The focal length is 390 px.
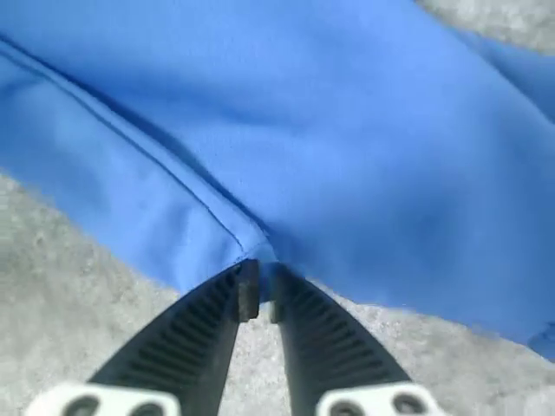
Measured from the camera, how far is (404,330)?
188mm

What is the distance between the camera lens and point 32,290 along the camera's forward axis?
181mm

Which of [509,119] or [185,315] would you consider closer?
[185,315]

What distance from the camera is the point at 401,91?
0.425ft

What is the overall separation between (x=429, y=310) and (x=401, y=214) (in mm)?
47

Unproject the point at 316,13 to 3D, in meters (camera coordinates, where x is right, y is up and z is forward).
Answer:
(0.009, 0.061, 0.122)

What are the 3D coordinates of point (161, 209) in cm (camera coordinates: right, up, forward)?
(-4.7, 0.0, 14.6)

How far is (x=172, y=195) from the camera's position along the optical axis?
0.476 ft

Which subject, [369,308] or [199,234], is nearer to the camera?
[199,234]

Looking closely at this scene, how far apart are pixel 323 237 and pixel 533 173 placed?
0.076 meters

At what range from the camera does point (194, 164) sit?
144 mm

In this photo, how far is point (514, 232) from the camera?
0.472ft

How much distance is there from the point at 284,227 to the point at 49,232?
0.102 meters

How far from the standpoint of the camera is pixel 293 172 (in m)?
0.142

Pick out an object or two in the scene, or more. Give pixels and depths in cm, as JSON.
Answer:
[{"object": "blue shirt", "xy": [303, 131], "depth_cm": 13.7}]

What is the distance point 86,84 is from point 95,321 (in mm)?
113

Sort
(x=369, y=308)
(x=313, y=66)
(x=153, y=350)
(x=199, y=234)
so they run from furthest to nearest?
(x=369, y=308) → (x=199, y=234) → (x=313, y=66) → (x=153, y=350)

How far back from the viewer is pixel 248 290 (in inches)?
4.77
